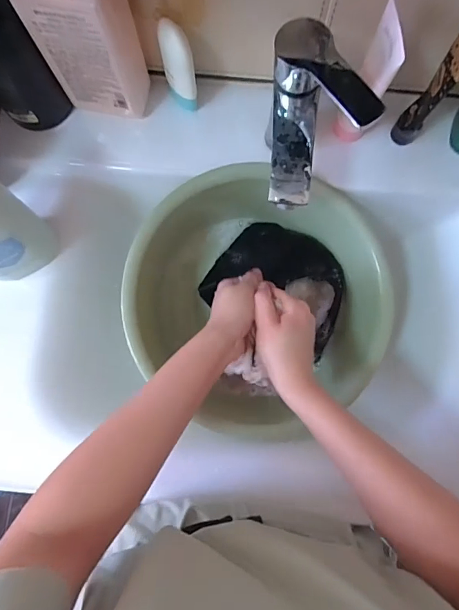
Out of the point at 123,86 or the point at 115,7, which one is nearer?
the point at 115,7

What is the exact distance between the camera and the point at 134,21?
16.77 inches

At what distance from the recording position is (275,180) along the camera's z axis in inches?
15.22

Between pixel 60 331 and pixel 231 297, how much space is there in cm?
22.0

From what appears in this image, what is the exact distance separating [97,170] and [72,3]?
19.4cm

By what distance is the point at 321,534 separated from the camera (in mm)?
404

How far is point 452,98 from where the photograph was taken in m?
0.508

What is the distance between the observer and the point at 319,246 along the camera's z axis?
55.5cm

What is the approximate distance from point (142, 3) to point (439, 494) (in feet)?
1.715

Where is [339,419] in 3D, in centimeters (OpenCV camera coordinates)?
(9.8, 10.2, 37.2)

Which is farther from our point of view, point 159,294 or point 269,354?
point 159,294

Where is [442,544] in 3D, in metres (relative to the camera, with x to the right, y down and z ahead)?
(0.158, 0.178, 0.310)

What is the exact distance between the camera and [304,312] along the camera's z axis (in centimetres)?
41.4

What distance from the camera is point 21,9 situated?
367 mm

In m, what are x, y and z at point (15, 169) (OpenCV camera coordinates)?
(-0.261, -0.166, 0.514)

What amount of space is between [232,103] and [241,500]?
1.468 feet

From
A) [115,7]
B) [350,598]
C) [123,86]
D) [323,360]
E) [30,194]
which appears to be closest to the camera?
[350,598]

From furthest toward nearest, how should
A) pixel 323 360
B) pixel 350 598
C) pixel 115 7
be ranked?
pixel 323 360 > pixel 115 7 > pixel 350 598

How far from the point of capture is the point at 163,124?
52.3cm

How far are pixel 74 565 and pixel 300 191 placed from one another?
34.7 cm

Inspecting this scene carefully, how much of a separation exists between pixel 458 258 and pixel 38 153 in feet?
1.769

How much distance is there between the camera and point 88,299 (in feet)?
1.676

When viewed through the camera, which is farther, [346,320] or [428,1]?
[346,320]
